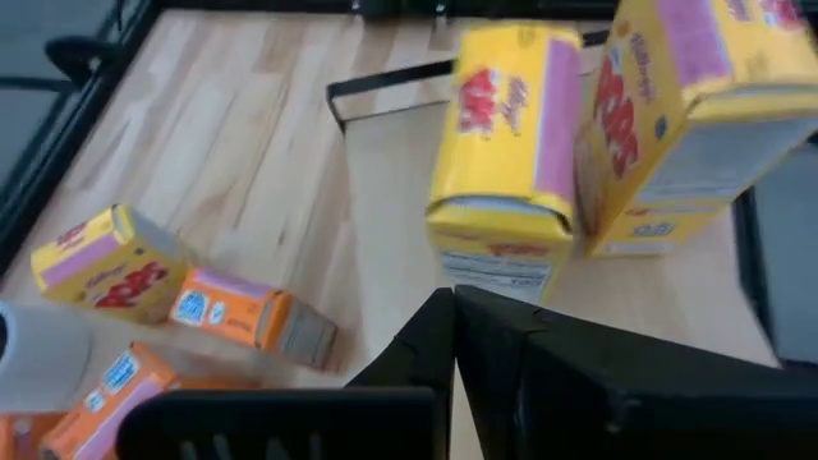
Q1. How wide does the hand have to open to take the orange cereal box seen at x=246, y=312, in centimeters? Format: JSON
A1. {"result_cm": 4.0}

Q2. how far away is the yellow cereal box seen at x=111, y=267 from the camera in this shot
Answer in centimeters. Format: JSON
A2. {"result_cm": 30.8}

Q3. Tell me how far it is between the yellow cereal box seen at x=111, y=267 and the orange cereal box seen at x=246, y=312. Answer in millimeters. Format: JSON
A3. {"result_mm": 129}

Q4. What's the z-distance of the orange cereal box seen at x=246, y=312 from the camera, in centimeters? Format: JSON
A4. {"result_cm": 26.5}

